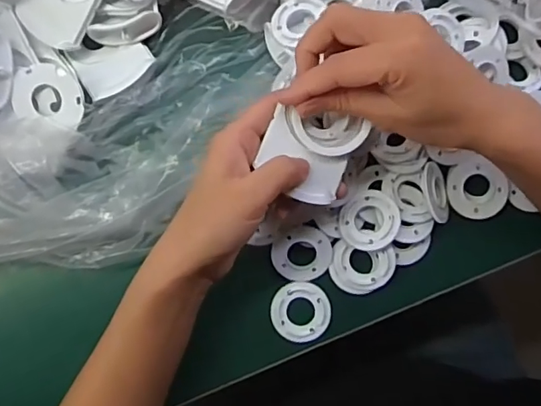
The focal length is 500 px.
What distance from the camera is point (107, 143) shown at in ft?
1.268

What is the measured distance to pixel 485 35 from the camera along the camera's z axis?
0.373 meters

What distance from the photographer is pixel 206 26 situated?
0.401 metres

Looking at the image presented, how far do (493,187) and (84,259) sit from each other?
1.010ft

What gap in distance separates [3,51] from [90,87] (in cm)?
6.5

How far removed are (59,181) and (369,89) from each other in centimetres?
22.9

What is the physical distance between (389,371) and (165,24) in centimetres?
39.7

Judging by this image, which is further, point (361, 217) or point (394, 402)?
point (394, 402)

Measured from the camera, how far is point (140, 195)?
357mm

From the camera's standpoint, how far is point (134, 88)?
39.3 centimetres

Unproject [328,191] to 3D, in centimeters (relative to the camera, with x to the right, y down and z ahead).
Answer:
(3.8, -0.8, 32.5)

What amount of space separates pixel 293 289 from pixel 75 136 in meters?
0.200

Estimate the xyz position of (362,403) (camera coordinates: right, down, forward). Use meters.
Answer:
(0.093, 0.204, 0.509)

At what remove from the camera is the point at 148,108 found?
15.37 inches

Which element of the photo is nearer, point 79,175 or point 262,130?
point 262,130

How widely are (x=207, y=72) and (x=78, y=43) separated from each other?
0.101m

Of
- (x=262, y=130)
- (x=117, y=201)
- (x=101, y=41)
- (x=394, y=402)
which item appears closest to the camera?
(x=262, y=130)

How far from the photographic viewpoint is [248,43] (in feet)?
1.330

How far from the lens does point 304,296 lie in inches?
14.85

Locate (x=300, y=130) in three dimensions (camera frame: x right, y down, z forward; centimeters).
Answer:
(1.9, -4.6, 31.8)

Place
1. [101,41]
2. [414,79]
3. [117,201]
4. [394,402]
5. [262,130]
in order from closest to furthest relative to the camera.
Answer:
[414,79] → [262,130] → [117,201] → [101,41] → [394,402]

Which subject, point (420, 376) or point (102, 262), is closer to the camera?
point (102, 262)

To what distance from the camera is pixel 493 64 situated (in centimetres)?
36.6
